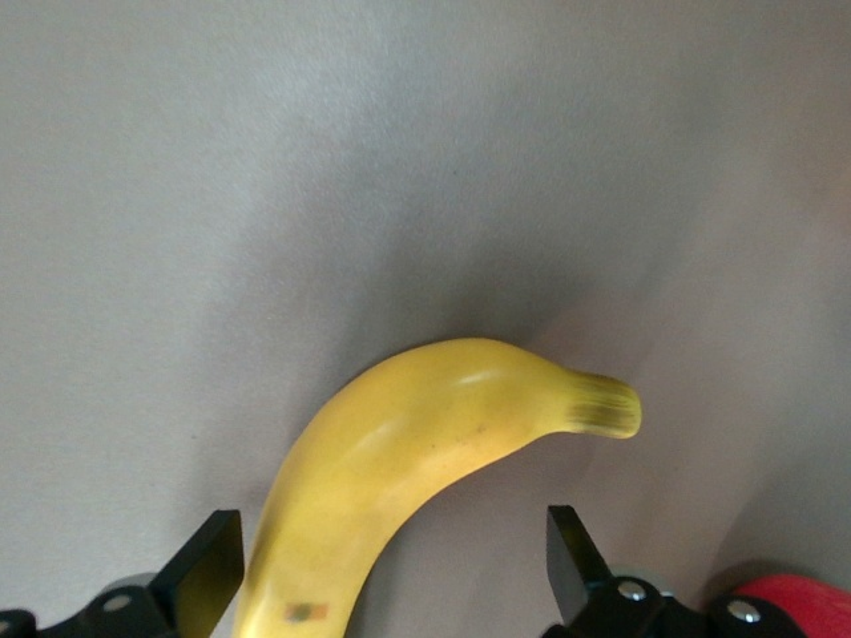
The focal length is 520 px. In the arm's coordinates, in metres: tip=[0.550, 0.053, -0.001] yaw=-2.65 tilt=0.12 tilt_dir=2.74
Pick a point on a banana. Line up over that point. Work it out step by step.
Banana: pixel (427, 424)
Going straight down, the gripper lands at: (396, 506)
Offset right in the picture ≈ 0.009 m
Offset up in the picture ≈ 0.040 m
Picture right, in the arm's axes = (cos(yaw), sin(yaw)) = (cos(-2.65), sin(-2.65)) = (-0.882, -0.472)
Picture up, in the arm's axes = (-sin(yaw), cos(yaw)) = (0.472, -0.882)
Move = offset right * picture right + offset up * picture up = 0.009 * (-0.882, -0.472) + 0.040 * (0.472, -0.882) = (0.011, -0.040) m
Goal = tip + move = (0.550, 0.053) + (0.011, -0.040) = (0.561, 0.013) m
Length of the move = sqrt(0.011^2 + (-0.040)^2) = 0.041 m
Lined up to begin with (within 0.02 m)? 0.041 >= 0.02, so no
